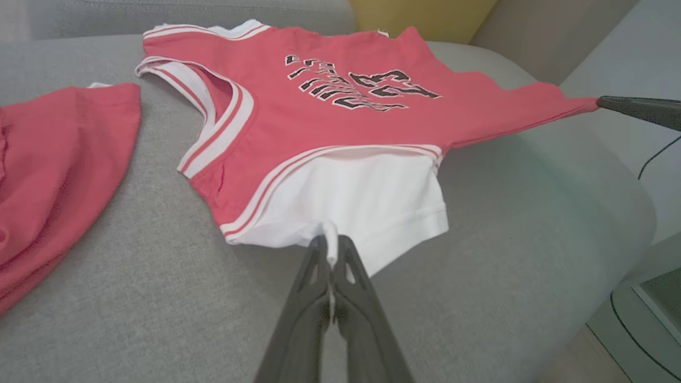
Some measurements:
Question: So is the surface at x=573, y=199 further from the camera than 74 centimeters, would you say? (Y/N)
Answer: N

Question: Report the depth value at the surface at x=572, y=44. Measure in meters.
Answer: 0.742 meters

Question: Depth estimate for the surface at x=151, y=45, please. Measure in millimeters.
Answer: 312 millimeters

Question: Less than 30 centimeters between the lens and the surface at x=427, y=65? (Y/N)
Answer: N

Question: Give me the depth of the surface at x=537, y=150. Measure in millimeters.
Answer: 442 millimeters

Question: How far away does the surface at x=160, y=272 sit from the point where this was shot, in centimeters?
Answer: 18.3 centimeters

